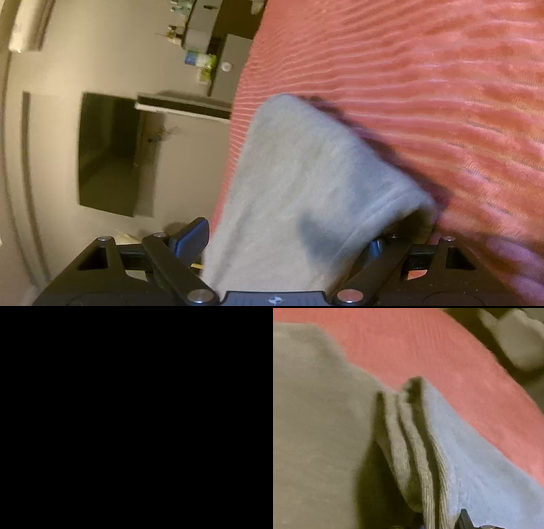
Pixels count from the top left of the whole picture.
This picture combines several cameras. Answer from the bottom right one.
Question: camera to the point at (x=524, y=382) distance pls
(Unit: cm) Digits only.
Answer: 181.1

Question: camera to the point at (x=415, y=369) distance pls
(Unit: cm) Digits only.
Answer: 36.8

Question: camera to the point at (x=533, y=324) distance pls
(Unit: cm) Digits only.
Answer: 128.0

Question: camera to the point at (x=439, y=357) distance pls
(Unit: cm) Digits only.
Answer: 44.5

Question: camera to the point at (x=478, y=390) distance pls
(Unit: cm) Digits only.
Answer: 49.9

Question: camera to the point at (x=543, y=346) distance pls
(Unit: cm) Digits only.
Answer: 133.0

